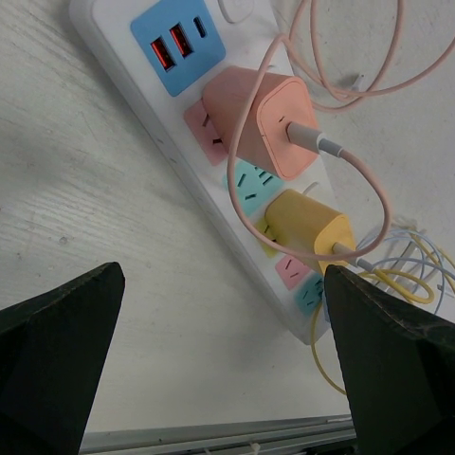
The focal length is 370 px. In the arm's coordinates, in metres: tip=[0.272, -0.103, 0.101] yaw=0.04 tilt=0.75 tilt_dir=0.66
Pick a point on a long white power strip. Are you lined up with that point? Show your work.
Long white power strip: pixel (161, 70)
Going straight down, the gripper lands at: (135, 205)
Error right in the picture ≈ 0.008 m
Error up in the picture ≈ 0.072 m
Picture right, in the arm's axes = (cos(yaw), sin(yaw)) = (cos(0.04), sin(0.04)) = (0.999, 0.040)
Picture up, in the arm's axes = (-sin(yaw), cos(yaw)) = (-0.040, 0.999)
Move = error right × picture right + error up × picture up = 0.008 × (0.999, 0.040) + 0.072 × (-0.040, 0.999) = (0.005, 0.072) m
Goal = tip + move = (0.272, -0.103) + (0.005, 0.072) = (0.277, -0.031) m
Length of the move = √(0.005² + 0.072²) = 0.072 m
Lined up (within 0.02 m)? 0.072 ≥ 0.02, so no
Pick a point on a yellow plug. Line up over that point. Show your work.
Yellow plug: pixel (304, 225)
Going straight down, the gripper lands at: (135, 205)
Error right in the picture ≈ 0.071 m
Error up in the picture ≈ -0.009 m
Picture right, in the arm's axes = (cos(yaw), sin(yaw)) = (cos(0.04), sin(0.04)) = (0.999, 0.040)
Picture up, in the arm's axes = (-sin(yaw), cos(yaw)) = (-0.040, 0.999)
Move = error right × picture right + error up × picture up = 0.071 × (0.999, 0.040) + (-0.009) × (-0.040, 0.999) = (0.071, -0.006) m
Goal = tip + move = (0.272, -0.103) + (0.071, -0.006) = (0.343, -0.109) m
Length of the move = √(0.071² + (-0.006)²) = 0.071 m
Lined up already (within 0.02 m)? 0.071 ≥ 0.02, so no
